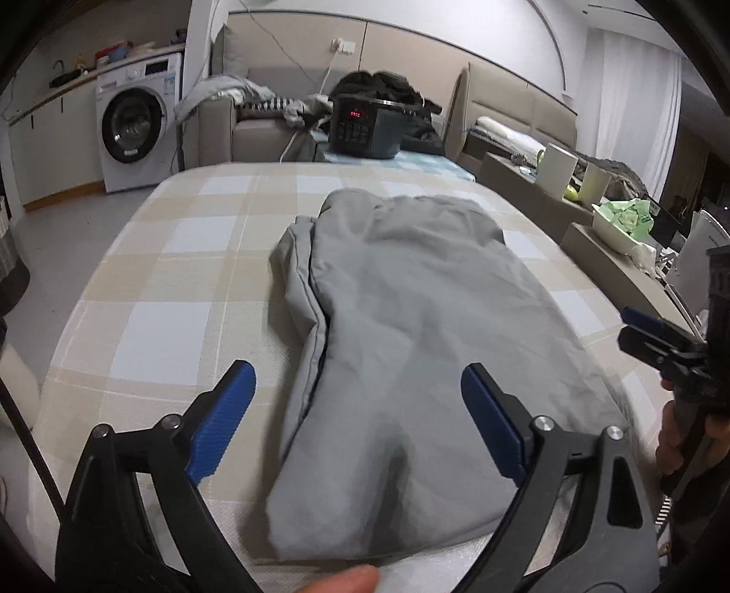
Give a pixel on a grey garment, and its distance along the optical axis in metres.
(402, 329), 0.21 m

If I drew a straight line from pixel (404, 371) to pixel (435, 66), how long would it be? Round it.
3.07 m.

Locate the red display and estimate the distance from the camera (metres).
(355, 114), 0.84 m

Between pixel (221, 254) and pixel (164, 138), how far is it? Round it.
1.72 m.

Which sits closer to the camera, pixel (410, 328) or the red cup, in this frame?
There isn't a red cup in this view.

